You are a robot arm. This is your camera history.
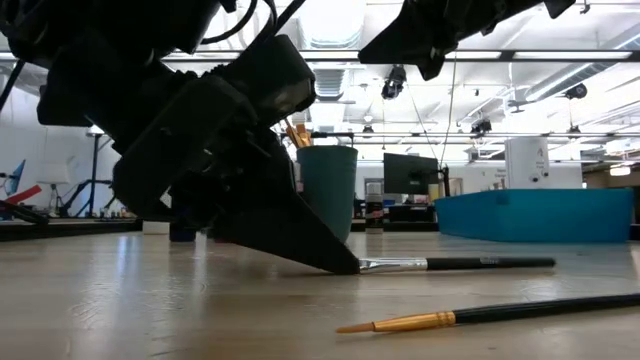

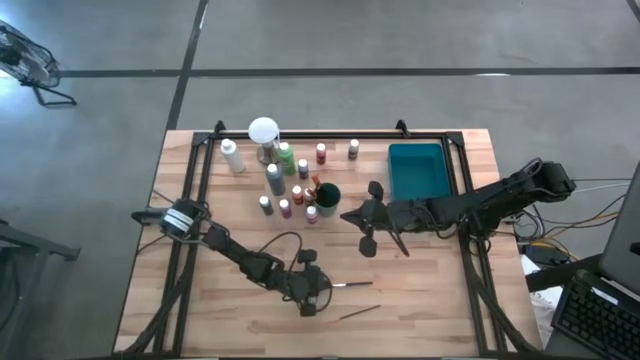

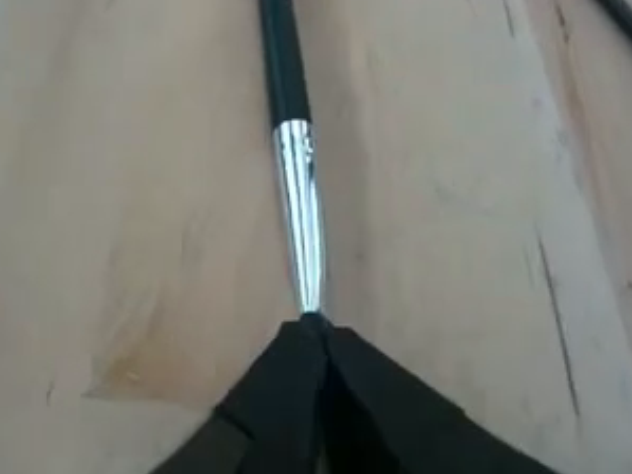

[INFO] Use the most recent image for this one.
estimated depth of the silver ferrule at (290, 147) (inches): 5.2
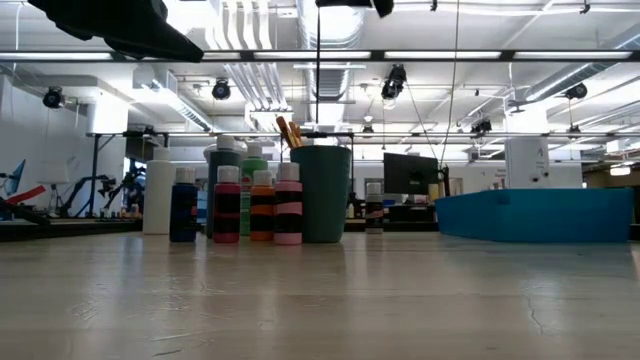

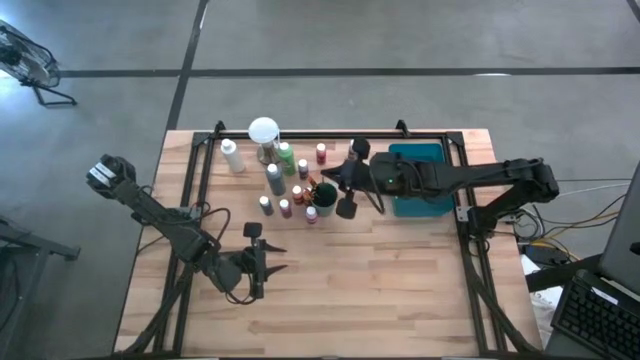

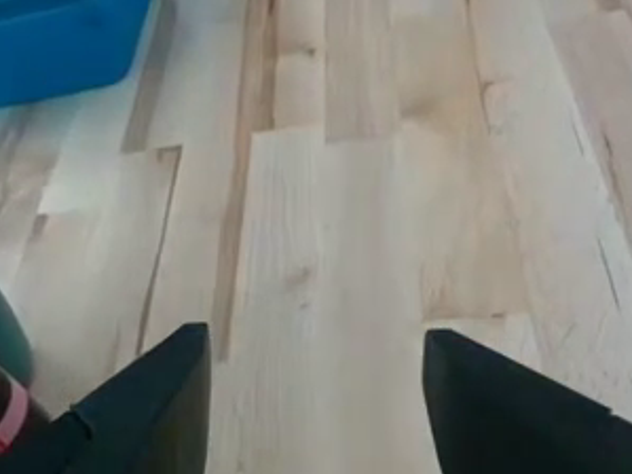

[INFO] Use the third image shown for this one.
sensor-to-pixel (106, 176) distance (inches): 5.1
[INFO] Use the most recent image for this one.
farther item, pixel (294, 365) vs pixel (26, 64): pixel (26, 64)
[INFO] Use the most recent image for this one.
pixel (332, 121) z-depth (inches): 15.7
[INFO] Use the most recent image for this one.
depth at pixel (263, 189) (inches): 14.7
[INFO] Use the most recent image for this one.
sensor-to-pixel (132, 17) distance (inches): 19.0
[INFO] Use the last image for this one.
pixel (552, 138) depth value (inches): 14.0
